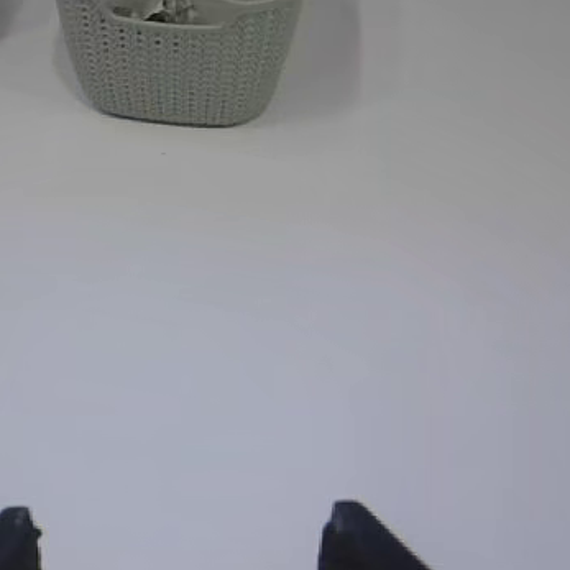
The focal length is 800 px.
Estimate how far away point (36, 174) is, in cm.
49.8
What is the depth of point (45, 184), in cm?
49.3
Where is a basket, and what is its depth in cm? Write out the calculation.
Location: (201, 76)
Edge pixels: (73, 60), (283, 60)
Size in the image = 283 - 73 = 210 px
Actual size ≈ 13.2 cm
Depth = focal length × actual size / size in the image = 800 × 13.2 / 210 = 50.3 cm
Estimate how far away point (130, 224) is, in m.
0.47
